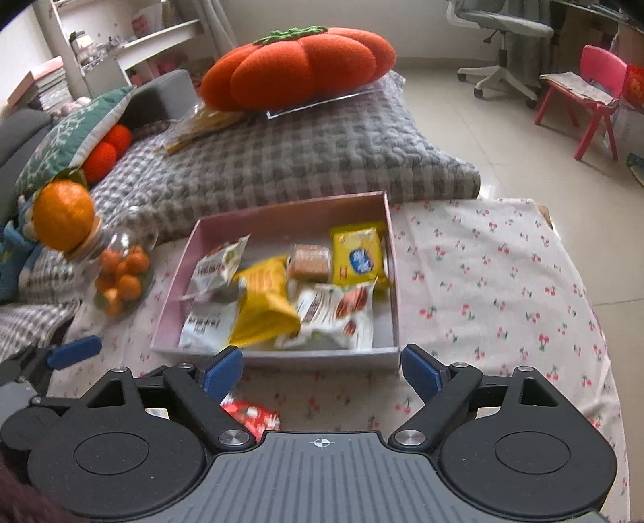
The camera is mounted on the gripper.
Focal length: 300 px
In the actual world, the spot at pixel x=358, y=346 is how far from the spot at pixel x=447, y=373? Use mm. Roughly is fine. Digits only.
153

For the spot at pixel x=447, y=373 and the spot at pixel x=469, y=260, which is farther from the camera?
spot at pixel x=469, y=260

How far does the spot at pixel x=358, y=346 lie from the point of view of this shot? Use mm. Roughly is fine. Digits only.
244

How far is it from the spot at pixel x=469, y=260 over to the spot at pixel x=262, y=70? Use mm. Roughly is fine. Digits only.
393

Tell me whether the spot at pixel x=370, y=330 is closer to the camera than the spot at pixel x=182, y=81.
yes

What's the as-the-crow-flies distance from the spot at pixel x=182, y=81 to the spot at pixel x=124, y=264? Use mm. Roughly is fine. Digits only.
665

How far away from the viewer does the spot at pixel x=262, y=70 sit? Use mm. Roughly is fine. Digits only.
367

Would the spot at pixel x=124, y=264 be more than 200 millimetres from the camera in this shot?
yes

